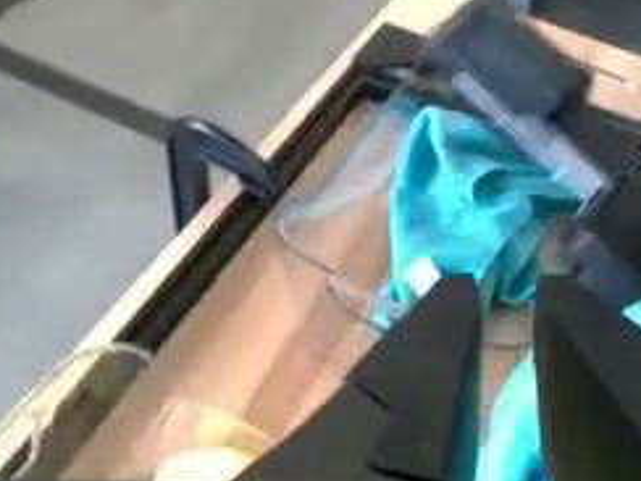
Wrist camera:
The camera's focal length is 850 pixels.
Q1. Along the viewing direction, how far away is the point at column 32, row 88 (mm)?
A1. From the viewpoint of this photo, the point at column 32, row 88 is 2007mm away.

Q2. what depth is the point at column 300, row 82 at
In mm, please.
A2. The z-distance from the camera to the point at column 300, row 82 is 2025mm.

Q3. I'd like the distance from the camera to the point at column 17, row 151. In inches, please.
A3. The point at column 17, row 151 appears at a camera distance of 73.9in.

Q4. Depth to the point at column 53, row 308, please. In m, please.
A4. The point at column 53, row 308 appears at a camera distance of 1.619m.

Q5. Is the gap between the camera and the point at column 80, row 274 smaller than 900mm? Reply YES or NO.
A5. NO

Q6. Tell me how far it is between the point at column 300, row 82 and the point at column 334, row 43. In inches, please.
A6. The straight-line distance between the point at column 300, row 82 and the point at column 334, row 43 is 6.9in.

